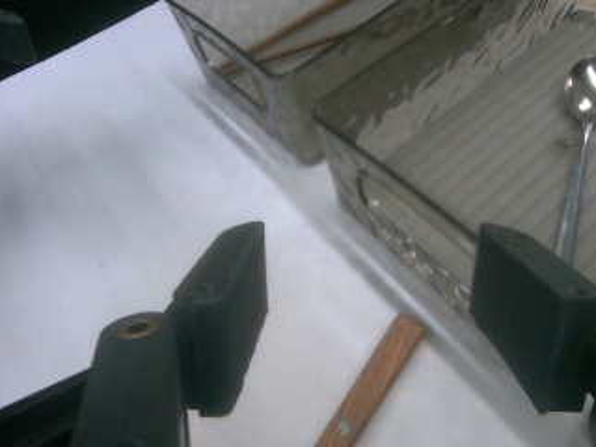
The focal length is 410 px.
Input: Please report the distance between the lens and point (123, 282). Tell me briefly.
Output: Around 10.5 inches.
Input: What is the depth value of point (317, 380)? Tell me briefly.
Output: I'd estimate 8.1 inches.
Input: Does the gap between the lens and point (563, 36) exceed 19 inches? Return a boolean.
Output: false
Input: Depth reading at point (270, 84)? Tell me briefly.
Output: I'd say 8.9 inches.
